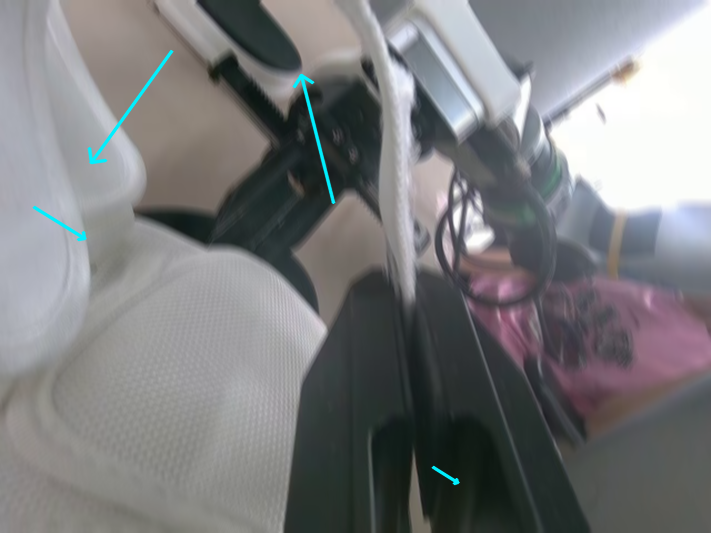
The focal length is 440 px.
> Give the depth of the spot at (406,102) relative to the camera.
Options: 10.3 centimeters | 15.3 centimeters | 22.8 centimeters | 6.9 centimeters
6.9 centimeters
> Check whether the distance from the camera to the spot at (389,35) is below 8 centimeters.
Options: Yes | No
No
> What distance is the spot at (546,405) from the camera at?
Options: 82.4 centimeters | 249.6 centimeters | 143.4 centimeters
82.4 centimeters
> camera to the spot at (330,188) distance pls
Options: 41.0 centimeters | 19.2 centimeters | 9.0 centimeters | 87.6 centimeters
19.2 centimeters
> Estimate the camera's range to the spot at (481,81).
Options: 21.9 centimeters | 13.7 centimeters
13.7 centimeters
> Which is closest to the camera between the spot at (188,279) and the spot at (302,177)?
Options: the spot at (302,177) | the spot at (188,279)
the spot at (188,279)
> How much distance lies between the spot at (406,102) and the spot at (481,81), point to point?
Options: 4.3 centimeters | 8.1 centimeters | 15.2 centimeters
8.1 centimeters
